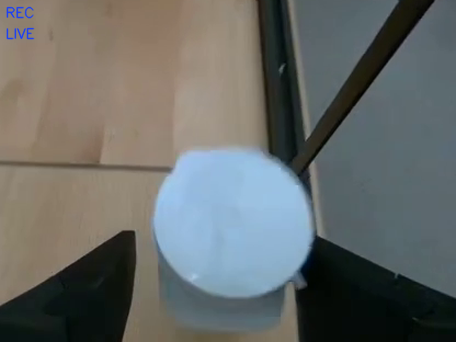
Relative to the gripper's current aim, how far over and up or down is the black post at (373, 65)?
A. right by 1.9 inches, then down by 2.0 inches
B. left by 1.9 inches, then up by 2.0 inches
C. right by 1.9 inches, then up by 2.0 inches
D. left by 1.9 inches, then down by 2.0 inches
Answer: C
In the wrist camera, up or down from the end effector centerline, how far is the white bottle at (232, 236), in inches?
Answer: up by 0.6 inches
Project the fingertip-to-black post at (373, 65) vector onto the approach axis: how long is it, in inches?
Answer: 0.5 inches
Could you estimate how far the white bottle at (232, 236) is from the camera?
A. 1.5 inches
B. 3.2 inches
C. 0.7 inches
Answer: B
